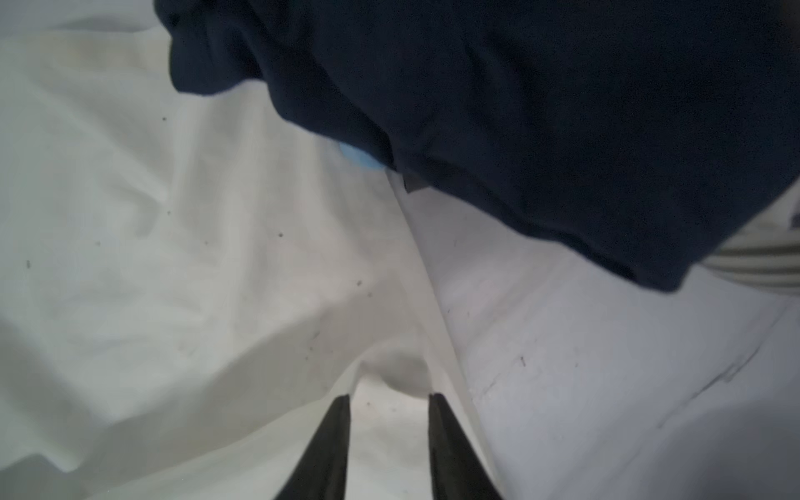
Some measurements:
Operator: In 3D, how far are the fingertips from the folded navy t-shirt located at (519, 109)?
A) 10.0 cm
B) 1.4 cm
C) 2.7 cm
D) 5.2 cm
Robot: A
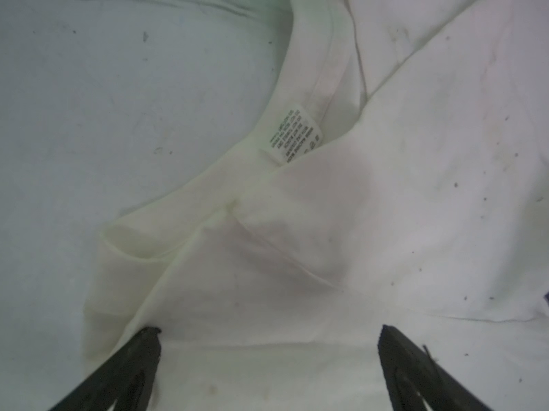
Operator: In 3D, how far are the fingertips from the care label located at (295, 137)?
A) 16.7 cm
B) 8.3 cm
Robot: B
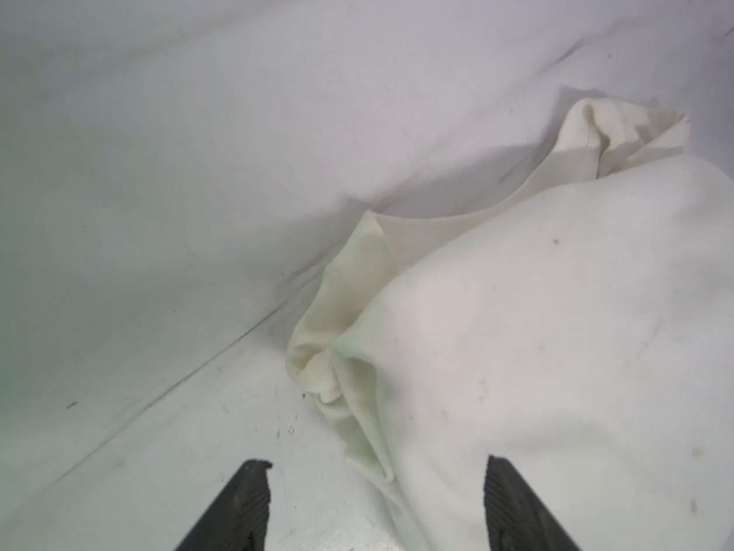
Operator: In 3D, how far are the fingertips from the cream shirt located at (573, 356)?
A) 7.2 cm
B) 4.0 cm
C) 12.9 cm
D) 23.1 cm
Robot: C
